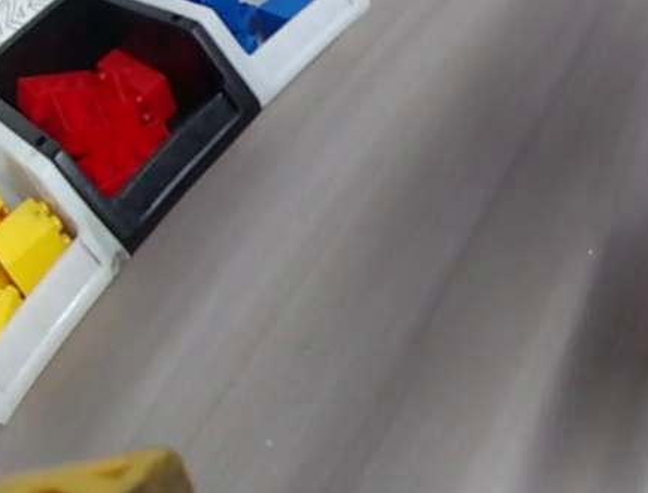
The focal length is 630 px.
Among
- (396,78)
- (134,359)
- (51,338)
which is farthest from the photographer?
(396,78)

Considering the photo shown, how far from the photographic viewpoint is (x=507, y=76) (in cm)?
39.5

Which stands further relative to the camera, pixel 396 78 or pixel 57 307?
pixel 396 78

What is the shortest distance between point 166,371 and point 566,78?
316mm

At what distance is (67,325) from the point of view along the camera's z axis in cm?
30.0

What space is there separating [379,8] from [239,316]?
0.267 meters

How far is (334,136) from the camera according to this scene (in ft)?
1.257

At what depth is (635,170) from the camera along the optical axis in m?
0.340

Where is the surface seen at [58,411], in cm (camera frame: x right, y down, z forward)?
(-14.9, 9.1, 30.5)

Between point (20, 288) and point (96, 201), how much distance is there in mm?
77

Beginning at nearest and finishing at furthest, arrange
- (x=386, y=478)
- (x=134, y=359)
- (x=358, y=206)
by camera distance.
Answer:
(x=386, y=478)
(x=134, y=359)
(x=358, y=206)

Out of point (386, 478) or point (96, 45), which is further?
point (96, 45)

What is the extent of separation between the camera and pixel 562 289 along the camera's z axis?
306mm

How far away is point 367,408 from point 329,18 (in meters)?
0.253

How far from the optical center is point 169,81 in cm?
39.2

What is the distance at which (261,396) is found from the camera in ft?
0.980

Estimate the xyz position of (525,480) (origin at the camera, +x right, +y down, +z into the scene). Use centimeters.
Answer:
(8.6, 10.8, 25.7)

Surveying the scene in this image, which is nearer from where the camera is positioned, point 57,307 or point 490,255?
point 57,307

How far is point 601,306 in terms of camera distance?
298 mm

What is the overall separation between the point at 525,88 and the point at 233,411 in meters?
0.273

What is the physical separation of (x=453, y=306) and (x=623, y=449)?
11.2cm

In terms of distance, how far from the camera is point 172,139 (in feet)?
1.114

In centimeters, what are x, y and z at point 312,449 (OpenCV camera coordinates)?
(-0.8, 9.5, 28.1)
